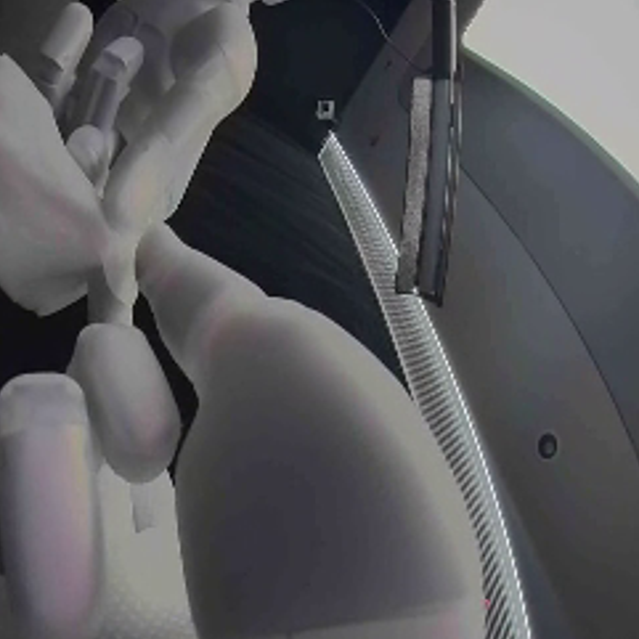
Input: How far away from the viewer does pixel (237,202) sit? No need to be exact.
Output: 58 inches
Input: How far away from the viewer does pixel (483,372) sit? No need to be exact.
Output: 54 inches
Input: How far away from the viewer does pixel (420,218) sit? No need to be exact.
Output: 28 inches
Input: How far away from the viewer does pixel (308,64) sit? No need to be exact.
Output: 86 inches
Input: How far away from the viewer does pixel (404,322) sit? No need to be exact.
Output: 65 inches
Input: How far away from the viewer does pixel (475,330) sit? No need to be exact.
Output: 57 inches
